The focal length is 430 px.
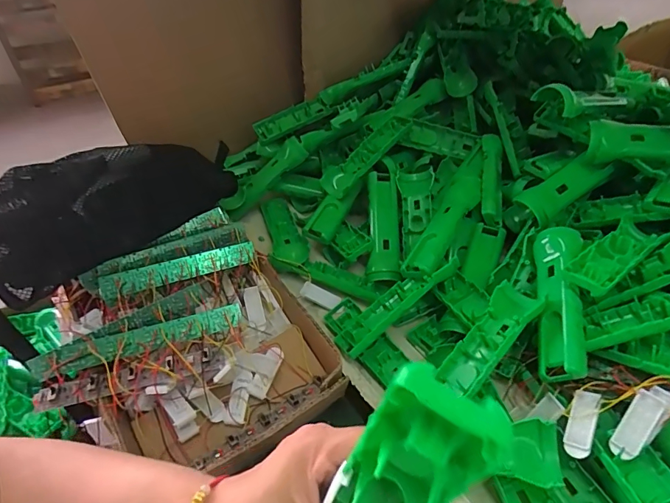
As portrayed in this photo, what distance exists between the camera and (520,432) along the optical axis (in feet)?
1.190

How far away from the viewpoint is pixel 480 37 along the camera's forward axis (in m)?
0.618

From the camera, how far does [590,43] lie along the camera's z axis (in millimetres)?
546

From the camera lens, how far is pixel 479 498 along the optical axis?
380 millimetres

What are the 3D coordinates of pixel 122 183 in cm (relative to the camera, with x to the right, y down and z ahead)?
(-21.2, -6.8, 42.9)

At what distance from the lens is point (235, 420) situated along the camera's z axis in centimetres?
42.6

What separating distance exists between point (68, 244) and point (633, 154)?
1.904 ft

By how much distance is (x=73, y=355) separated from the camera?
385mm

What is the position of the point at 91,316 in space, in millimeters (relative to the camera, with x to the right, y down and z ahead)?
(-252, 68, 444)

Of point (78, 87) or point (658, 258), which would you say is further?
point (78, 87)

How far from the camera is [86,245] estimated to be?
423mm

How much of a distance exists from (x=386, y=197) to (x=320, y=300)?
165 mm

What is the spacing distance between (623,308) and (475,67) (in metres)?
0.431

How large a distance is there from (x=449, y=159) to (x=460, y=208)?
128 mm

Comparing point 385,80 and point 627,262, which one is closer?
point 627,262

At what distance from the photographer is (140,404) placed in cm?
40.6

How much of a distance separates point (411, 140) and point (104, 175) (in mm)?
415

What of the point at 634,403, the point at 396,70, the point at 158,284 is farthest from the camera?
the point at 396,70

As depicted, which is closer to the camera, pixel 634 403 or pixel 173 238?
pixel 634 403

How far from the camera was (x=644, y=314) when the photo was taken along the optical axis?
1.297 ft

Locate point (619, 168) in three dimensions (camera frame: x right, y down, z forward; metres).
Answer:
(0.331, -0.097, 0.499)

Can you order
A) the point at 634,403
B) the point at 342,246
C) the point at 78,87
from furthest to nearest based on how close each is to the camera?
the point at 78,87 > the point at 342,246 > the point at 634,403

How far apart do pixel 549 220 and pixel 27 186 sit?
0.538 m
